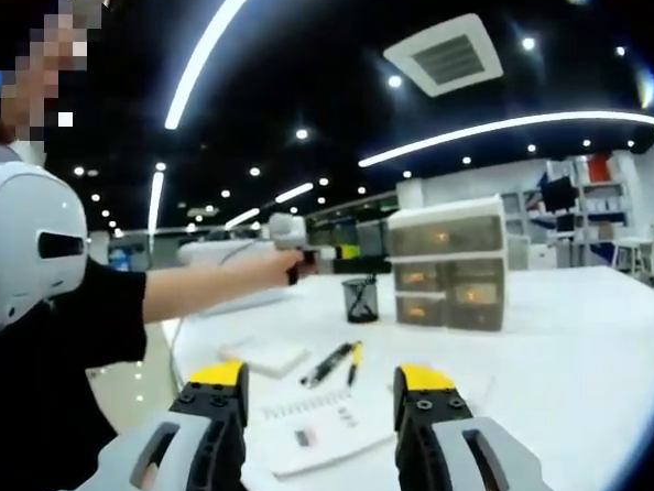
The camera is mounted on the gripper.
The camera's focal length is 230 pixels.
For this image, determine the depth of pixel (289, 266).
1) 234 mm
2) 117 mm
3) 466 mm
3
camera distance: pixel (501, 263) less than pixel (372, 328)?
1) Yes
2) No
1
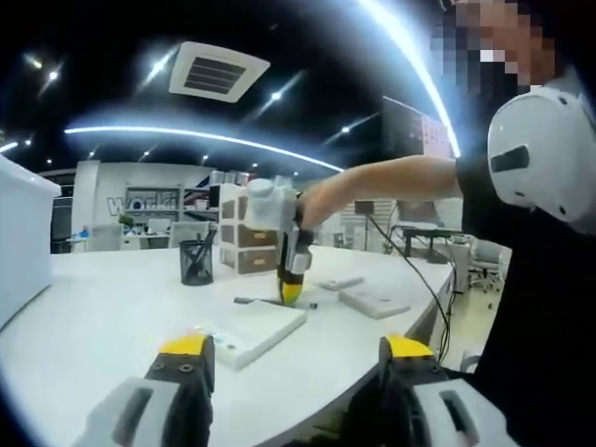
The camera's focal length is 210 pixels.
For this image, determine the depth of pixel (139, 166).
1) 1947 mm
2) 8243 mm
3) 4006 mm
3
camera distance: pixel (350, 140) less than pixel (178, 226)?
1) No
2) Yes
1
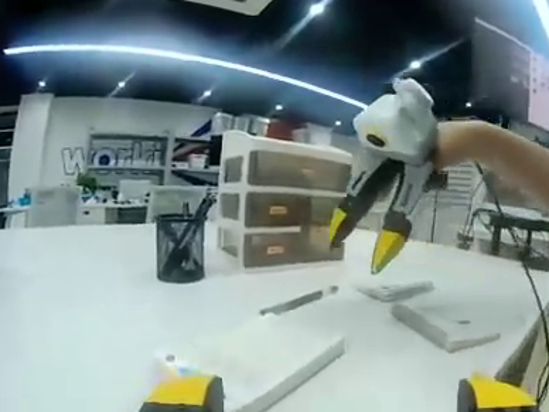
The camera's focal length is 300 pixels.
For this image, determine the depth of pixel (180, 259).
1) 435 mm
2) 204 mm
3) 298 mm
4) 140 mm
1
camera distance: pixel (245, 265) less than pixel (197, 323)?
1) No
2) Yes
1
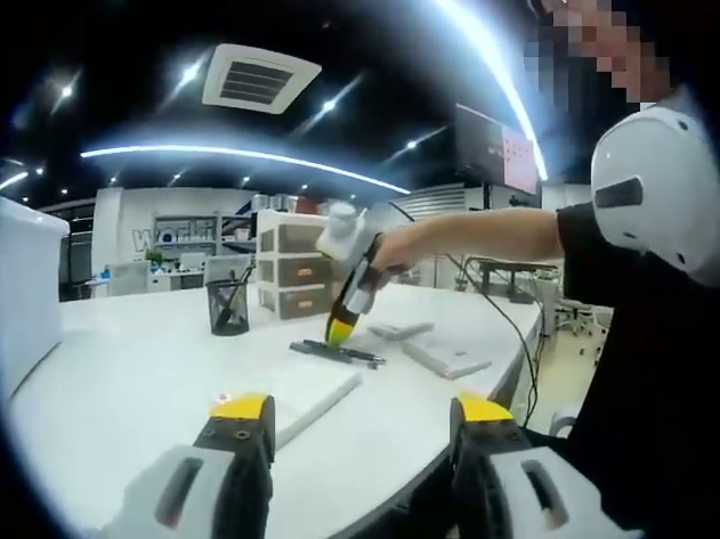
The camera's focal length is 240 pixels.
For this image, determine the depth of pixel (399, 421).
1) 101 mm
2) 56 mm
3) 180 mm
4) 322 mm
3
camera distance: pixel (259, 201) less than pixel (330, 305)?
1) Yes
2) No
2
